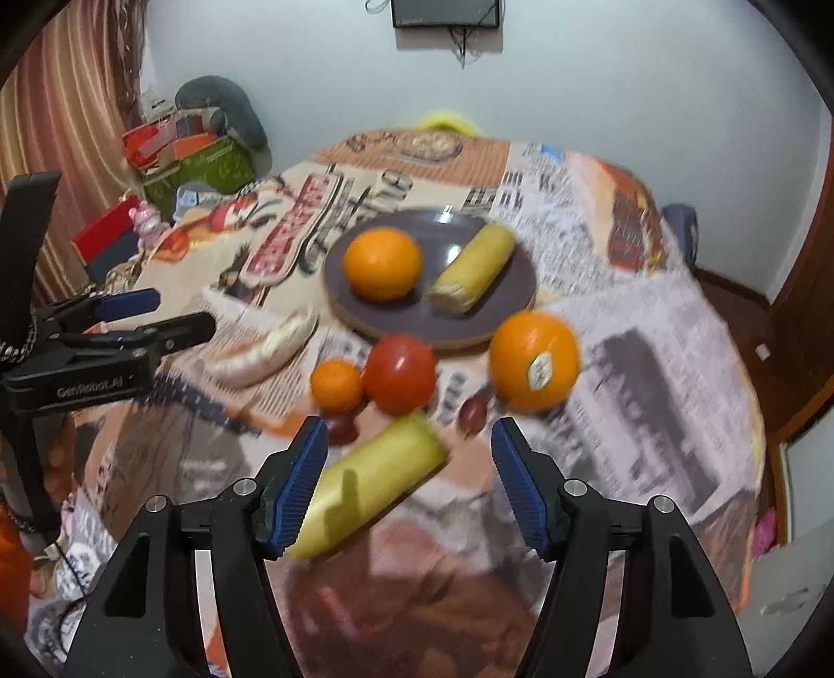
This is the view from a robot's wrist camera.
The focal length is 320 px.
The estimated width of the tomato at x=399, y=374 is 4.6 cm.
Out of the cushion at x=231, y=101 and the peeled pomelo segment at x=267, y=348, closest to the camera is the peeled pomelo segment.
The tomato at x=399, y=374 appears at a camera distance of 18.9 cm.
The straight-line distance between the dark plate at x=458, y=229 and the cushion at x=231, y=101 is 147.2 cm.
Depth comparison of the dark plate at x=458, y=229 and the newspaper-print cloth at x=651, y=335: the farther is the dark plate.
